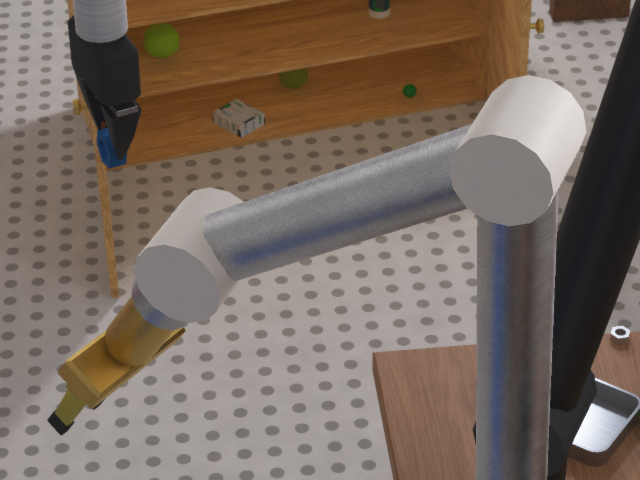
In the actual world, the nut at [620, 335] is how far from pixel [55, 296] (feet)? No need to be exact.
5

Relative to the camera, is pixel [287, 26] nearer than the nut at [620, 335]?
No.

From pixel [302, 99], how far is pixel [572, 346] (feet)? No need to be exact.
7

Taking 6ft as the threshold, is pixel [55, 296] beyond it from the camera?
Yes.

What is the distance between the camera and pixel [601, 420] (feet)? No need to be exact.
6

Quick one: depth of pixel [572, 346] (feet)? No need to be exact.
5

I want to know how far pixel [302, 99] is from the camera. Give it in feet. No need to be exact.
12

